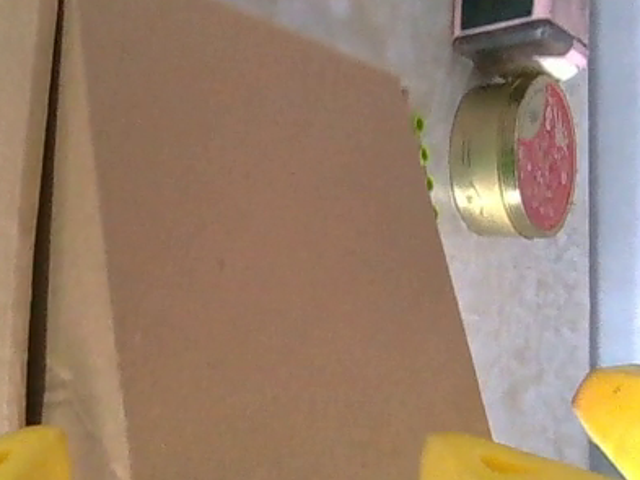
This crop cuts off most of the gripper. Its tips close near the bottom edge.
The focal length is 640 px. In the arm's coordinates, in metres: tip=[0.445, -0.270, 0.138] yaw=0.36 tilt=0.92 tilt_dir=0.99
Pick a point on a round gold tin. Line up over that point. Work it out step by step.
Round gold tin: pixel (513, 140)
Where the gripper would land: (17, 388)
Error right in the picture ≈ 0.289 m
Error up in the picture ≈ 0.091 m
Picture right, in the arm's axes = (cos(yaw), sin(yaw)) = (cos(0.36), sin(0.36)) = (0.936, 0.352)
Picture up, in the arm's axes = (-sin(yaw), cos(yaw)) = (-0.352, 0.936)
Move = error right * picture right + error up * picture up = 0.289 * (0.936, 0.352) + 0.091 * (-0.352, 0.936) = (0.238, 0.187) m
Target = tip + move = (0.445, -0.270) + (0.238, 0.187) = (0.683, -0.083) m
Distance to move = sqrt(0.238^2 + 0.187^2) = 0.303 m
Lined up before moving (within 0.02 m)? 0.303 >= 0.02, so no
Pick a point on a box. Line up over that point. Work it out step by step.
Box: pixel (256, 352)
Where the gripper would land: (17, 388)
Error right in the picture ≈ 0.044 m
Error up in the picture ≈ 0.007 m
Picture right, in the arm's axes = (cos(yaw), sin(yaw)) = (cos(0.36), sin(0.36)) = (0.936, 0.352)
Picture up, in the arm's axes = (-sin(yaw), cos(yaw)) = (-0.352, 0.936)
Move = error right * picture right + error up * picture up = 0.044 * (0.936, 0.352) + 0.007 * (-0.352, 0.936) = (0.039, 0.022) m
Target = tip + move = (0.445, -0.270) + (0.039, 0.022) = (0.484, -0.248) m
Distance to move = sqrt(0.039^2 + 0.022^2) = 0.045 m
Lined up before moving (within 0.02 m)? 0.045 >= 0.02, so no
